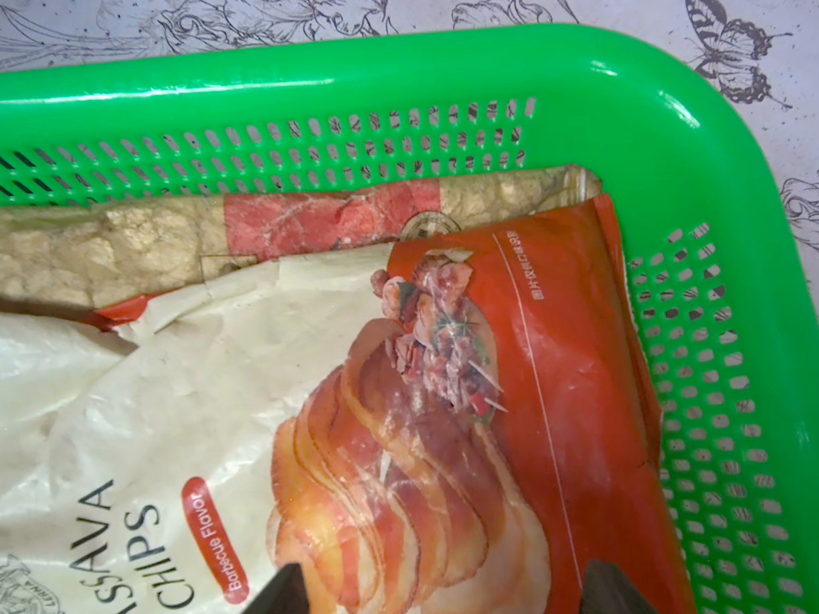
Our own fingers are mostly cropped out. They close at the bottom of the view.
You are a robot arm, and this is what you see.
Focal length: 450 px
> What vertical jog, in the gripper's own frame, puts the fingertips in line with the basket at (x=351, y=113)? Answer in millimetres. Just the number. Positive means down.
-81
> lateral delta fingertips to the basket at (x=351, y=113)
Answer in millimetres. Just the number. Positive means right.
-36
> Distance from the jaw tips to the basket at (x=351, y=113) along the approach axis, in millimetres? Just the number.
113
